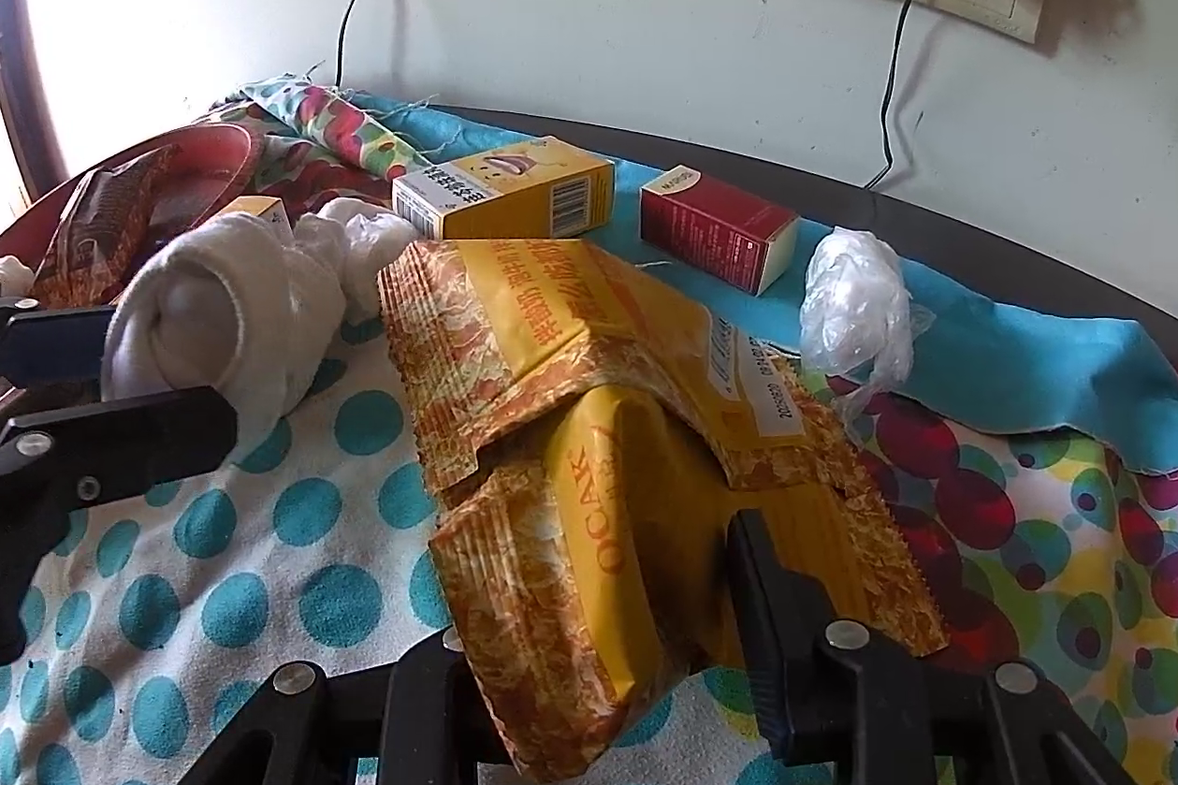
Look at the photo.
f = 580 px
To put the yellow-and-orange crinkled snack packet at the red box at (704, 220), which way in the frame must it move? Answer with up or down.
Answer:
up
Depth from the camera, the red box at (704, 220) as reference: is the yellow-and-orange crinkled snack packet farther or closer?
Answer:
closer
